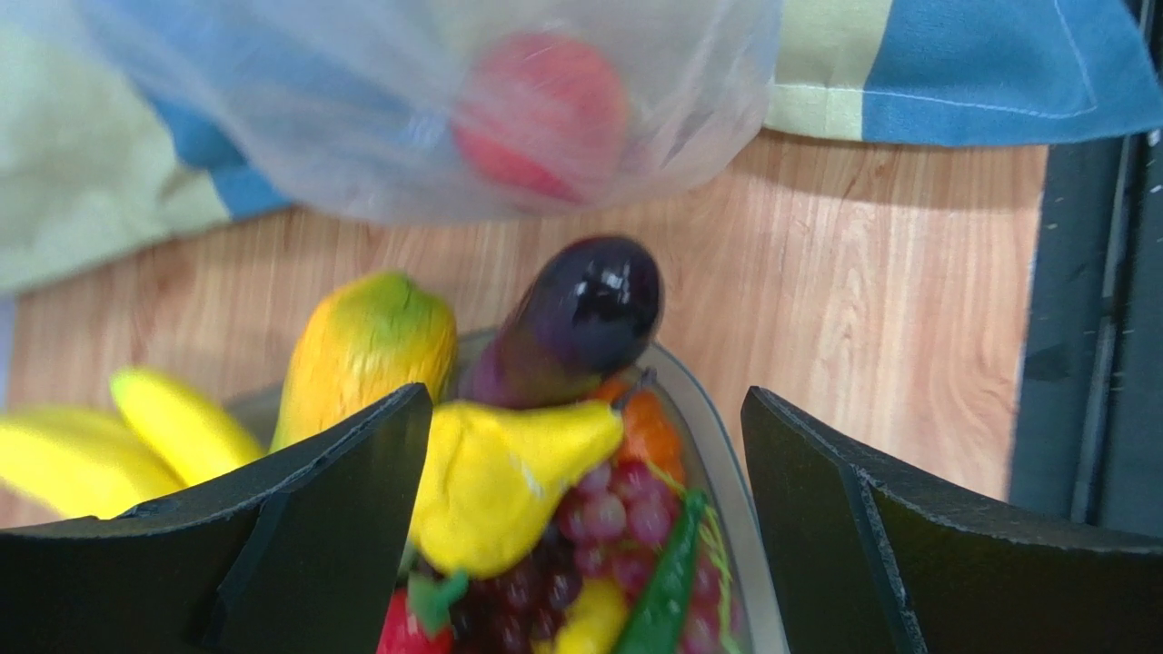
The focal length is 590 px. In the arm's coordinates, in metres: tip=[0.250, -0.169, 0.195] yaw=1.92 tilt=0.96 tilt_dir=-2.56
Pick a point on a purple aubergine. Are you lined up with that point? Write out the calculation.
Purple aubergine: at (579, 328)
Where the gripper would land if lowered vertically: (669, 389)
Error right in the image ≈ -0.014 m
Error up in the image ≈ 0.022 m
Image right, in the arm's axes = (cos(yaw), sin(yaw)) = (cos(1.92), sin(1.92)) = (-0.342, 0.940)
Image up, in the arm's axes = (-sin(yaw), cos(yaw)) = (-0.940, -0.342)
Move = error right × image right + error up × image up = -0.014 × (-0.342, 0.940) + 0.022 × (-0.940, -0.342) = (-0.016, -0.021) m
Target = tip + move = (0.250, -0.169) + (-0.016, -0.021) = (0.234, -0.190) m
Length of the move = √((-0.016)² + (-0.021)²) = 0.026 m
Lined up (within 0.02 m)? 0.026 ≥ 0.02, so no
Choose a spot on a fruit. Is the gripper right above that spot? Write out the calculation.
Fruit: at (377, 341)
Where the gripper would land if lowered vertically: (669, 389)
Error right in the image ≈ -0.101 m
Error up in the image ≈ 0.018 m
Image right, in the arm's axes = (cos(yaw), sin(yaw)) = (cos(1.92), sin(1.92)) = (-0.342, 0.940)
Image up, in the arm's axes = (-sin(yaw), cos(yaw)) = (-0.940, -0.342)
Move = error right × image right + error up × image up = -0.101 × (-0.342, 0.940) + 0.018 × (-0.940, -0.342) = (0.018, -0.101) m
Target = tip + move = (0.250, -0.169) + (0.018, -0.101) = (0.268, -0.270) m
Length of the move = √(0.018² + (-0.101)²) = 0.103 m
Lined up (within 0.02 m)? 0.103 ≥ 0.02, so no
